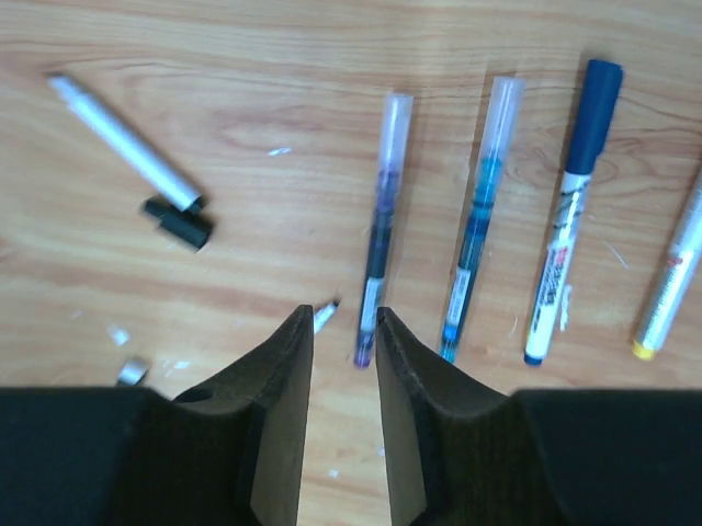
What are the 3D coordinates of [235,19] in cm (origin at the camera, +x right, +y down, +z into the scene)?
(-4.6, -9.7, 17.1)

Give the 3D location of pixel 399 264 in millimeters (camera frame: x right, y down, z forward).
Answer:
(25, 2, 210)

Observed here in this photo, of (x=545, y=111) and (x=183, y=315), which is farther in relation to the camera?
(x=183, y=315)

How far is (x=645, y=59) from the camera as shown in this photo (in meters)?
0.16

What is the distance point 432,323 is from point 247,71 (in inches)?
5.86

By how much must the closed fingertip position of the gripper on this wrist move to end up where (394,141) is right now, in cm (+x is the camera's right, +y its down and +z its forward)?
(2.5, -6.8, 2.4)

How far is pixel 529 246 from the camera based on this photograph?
196mm

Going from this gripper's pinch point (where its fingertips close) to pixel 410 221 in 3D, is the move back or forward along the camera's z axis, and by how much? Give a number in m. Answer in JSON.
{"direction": "forward", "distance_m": 0.050}

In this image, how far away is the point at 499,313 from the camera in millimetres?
214

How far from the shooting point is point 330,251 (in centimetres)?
21.2

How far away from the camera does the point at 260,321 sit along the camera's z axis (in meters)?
0.24

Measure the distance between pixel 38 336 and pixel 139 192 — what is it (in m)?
0.14

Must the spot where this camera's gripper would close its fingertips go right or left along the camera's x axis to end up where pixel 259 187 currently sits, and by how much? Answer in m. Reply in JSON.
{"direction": "left", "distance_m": 0.036}

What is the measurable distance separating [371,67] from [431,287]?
106 mm

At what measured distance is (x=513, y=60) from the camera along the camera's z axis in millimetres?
163

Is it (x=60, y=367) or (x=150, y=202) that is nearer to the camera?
(x=150, y=202)

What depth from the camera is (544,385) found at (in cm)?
23.0

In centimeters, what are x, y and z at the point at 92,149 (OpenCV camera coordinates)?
(-12.4, -5.4, 20.6)

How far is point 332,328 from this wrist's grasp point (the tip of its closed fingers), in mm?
86

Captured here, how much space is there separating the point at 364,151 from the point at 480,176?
0.05 metres

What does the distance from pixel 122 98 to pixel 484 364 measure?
0.729ft

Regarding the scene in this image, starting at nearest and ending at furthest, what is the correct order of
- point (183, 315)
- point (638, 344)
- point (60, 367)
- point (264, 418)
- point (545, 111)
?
point (264, 418)
point (545, 111)
point (638, 344)
point (183, 315)
point (60, 367)

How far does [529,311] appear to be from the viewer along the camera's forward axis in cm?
21.1

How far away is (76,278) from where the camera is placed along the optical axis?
0.802 feet

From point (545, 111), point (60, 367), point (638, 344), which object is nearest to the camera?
point (545, 111)

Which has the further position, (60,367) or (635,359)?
(60,367)

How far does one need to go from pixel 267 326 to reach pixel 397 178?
4.50 inches
